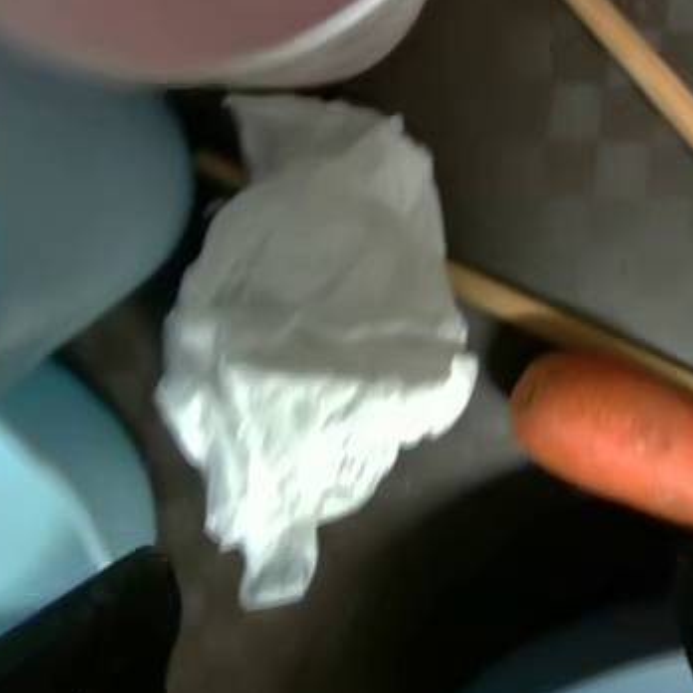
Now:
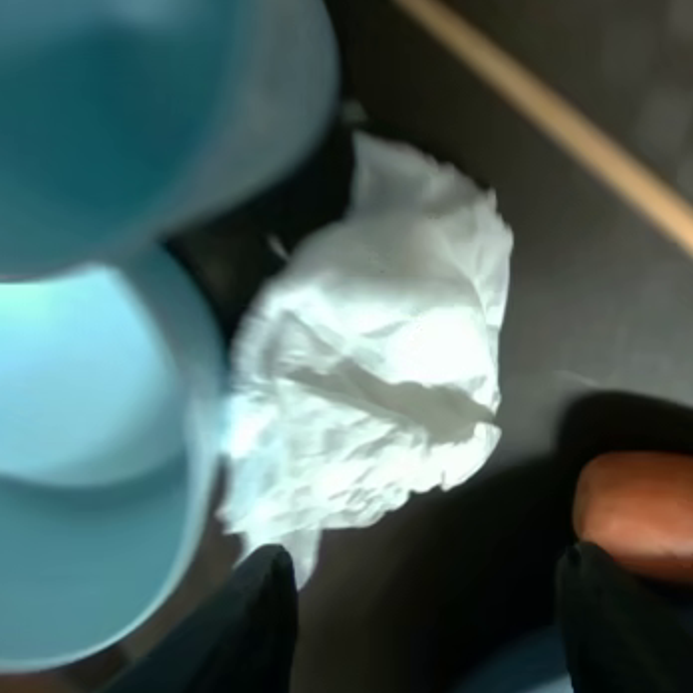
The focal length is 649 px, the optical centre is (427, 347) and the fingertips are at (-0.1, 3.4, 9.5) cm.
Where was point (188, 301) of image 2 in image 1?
[88, 419]
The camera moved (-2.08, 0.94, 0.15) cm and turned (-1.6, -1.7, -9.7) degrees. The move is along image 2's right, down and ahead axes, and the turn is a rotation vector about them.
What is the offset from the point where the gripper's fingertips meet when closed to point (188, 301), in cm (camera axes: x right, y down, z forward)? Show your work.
Same point in image 1: (88, 419)
Lens distortion: small
Corrected for the turn = (88, 419) rotated by (1.6, 1.7, 9.7) degrees = (107, 344)
Shift in x = 107 - 188 = -81 px
Pixels from centre = 107 - 427 = -320 px
Depth = (focal length * move right - pixels from centre * move ahead) / shift = (649 * (-2.08) - (-320) * 0.15) / (-81) = (-1349.92 - (-48)) / (-81) = -1301.92 / (-81) = 16.1 cm
Right of the camera = (x - centre x) * depth / focal length = (188 - 427) * 16.1 / 649 = -5.9 cm
Down from the camera = (y - centre y) * depth / focal length = (301 - 347) * 16.1 / 649 = -1.1 cm
Offset = (right, down, depth) - fingertips = (-5.9, -1.1, 16.1) - (-0.1, 3.4, 9.5) = (-5.8, -4.5, 6.6) cm
Between the fingers? no
